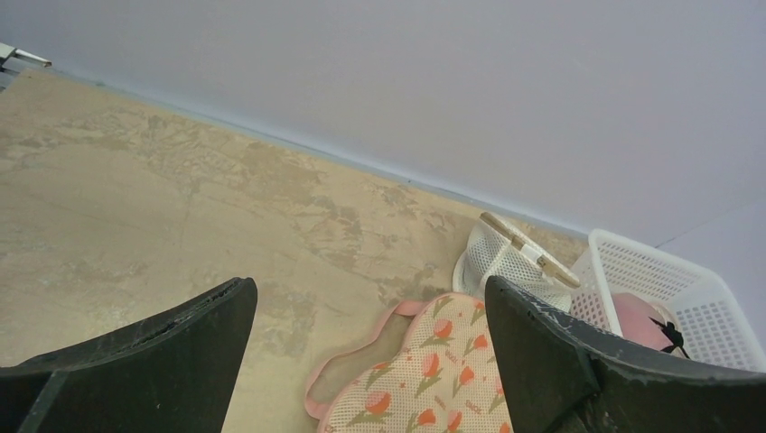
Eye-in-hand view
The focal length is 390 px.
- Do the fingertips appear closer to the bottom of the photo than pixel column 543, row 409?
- no
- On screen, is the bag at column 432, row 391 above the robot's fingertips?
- no
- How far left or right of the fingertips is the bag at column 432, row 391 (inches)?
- 2.1 inches to the right
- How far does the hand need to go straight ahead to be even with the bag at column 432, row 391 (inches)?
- 2.3 inches
